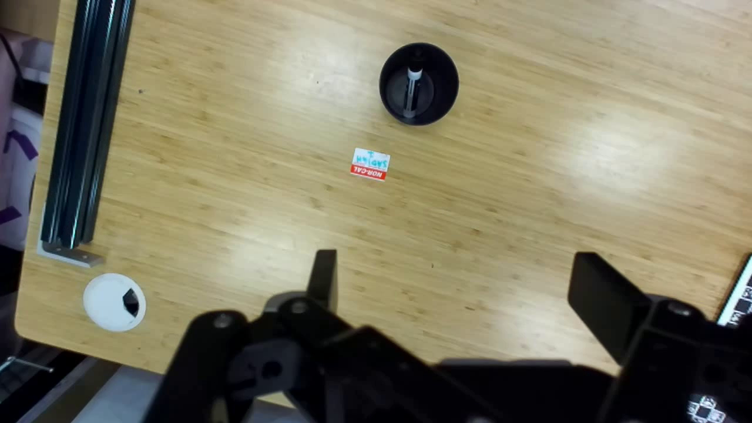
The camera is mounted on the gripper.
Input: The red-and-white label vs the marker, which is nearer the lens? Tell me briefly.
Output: Should be the marker.
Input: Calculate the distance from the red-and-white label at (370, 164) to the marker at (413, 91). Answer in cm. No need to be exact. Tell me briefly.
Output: ~13cm
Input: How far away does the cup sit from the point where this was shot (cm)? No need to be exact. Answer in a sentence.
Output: Its depth is about 54cm.
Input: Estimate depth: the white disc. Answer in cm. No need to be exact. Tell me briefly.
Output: Roughly 66cm from the viewpoint.
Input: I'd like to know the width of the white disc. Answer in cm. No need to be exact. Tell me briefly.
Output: The white disc: about 10cm.
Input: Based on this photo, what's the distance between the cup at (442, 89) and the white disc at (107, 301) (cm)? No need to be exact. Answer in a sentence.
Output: It comes to 59cm.
